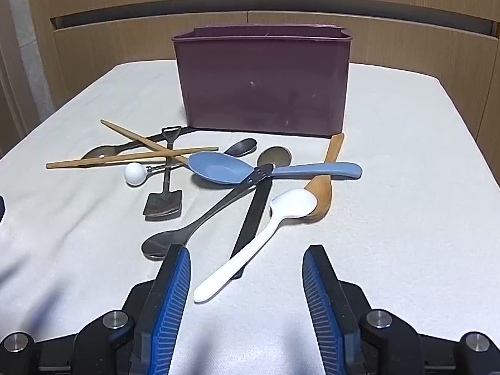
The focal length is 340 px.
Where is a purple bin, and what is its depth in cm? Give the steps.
Position in the image: (246, 77)
Opposite edges: (178, 72), (347, 82)
Size in pixels = √((347 - 178)² + (82 - 72)²) = 169 px
Physical size ≈ 17.7 cm
Distance from the camera = focal length · physical size / size in pixels = 340 · 17.7 / 169 = 35.6 cm
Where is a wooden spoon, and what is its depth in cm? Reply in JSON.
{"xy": [320, 186], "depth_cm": 28.7}
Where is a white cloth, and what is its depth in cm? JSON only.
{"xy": [425, 234], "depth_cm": 24.0}
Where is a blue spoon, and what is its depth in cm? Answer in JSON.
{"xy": [218, 168], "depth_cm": 30.4}
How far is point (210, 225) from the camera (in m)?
0.268
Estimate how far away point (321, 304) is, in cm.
8.8
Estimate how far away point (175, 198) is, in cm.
29.7
